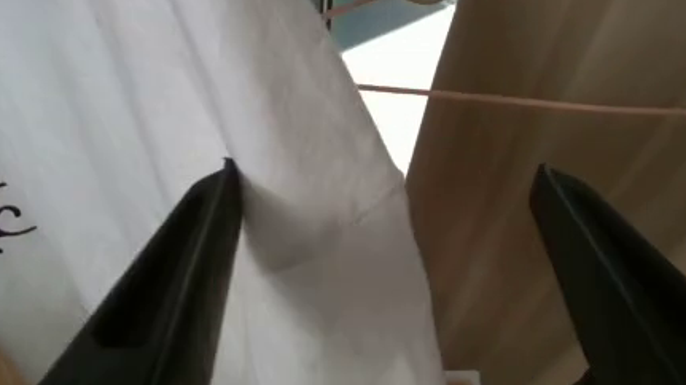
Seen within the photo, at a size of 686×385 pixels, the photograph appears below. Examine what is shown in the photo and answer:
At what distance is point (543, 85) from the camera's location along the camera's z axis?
2.083 feet

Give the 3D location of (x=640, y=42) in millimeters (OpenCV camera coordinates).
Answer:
(295, -149, 503)

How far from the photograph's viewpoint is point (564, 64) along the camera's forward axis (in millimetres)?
583

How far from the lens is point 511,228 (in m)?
0.802

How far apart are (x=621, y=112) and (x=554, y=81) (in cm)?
8.6

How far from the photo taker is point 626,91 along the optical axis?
0.547 m

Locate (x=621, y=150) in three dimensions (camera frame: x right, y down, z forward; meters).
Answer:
(0.337, -0.051, 0.612)

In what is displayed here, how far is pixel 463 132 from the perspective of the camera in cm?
78.6

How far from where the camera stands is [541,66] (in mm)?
624

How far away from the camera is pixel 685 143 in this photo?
21.09 inches

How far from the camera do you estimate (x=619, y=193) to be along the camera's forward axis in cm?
63.6

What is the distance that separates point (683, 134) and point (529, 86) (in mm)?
191

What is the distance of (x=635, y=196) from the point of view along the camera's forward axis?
2.033 ft

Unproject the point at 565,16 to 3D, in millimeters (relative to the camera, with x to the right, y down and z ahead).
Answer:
(243, -191, 557)

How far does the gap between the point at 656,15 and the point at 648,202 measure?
230mm
